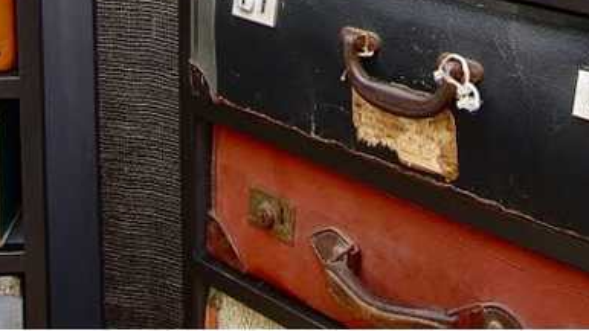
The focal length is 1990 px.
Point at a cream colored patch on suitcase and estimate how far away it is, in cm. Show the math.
Pixel: (409, 138)
Opposite edges: (353, 112), (457, 157)
Span in the image = sqrt((457 - 353)^2 + (157 - 112)^2) = 113 px
Real span: about 11.5 cm
Depth = focal length * real span / span in the image = 1990 * 11.5 / 113 = 202.5 cm
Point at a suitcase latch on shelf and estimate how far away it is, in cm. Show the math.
Pixel: (272, 214)
Opposite edges: (249, 192), (292, 234)
Span in the image = sqrt((292 - 249)^2 + (234 - 192)^2) = 60 px
Real span: about 6.6 cm
Depth = focal length * real span / span in the image = 1990 * 6.6 / 60 = 218.9 cm
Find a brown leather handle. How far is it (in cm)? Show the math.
Pixel: (397, 92)
Opposite edges: (344, 60), (453, 99)
Span in the image = sqrt((453 - 344)^2 + (99 - 60)^2) = 116 px
Real span: about 11.7 cm
Depth = focal length * real span / span in the image = 1990 * 11.7 / 116 = 200.7 cm
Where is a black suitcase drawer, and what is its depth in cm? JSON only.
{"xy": [525, 99], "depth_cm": 189.6}
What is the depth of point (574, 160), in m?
1.859
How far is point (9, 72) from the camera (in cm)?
261.2
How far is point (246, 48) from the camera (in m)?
2.179
